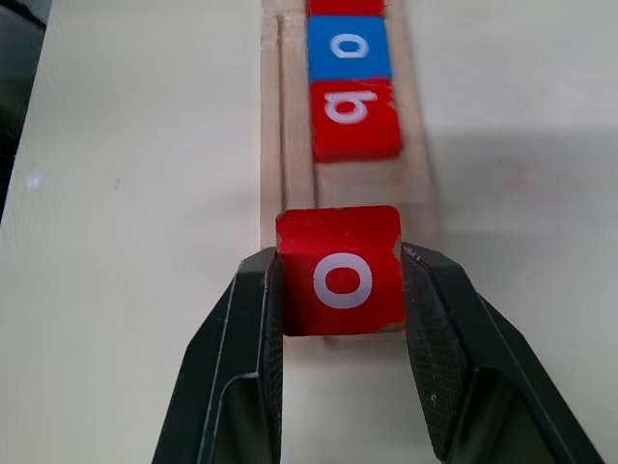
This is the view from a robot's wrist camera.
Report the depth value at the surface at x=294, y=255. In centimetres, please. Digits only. 10
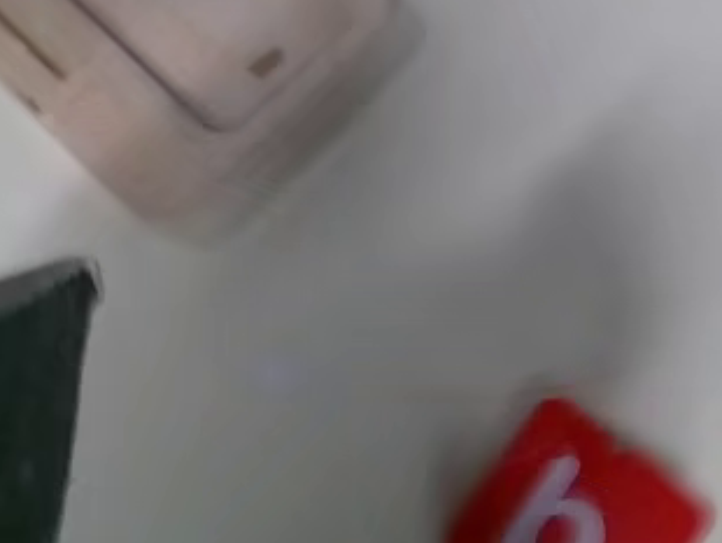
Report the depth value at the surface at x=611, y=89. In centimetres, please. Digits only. 18
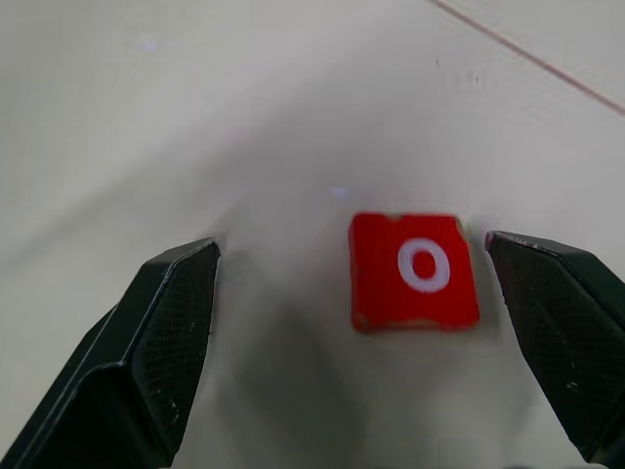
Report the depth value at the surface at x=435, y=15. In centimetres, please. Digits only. 16
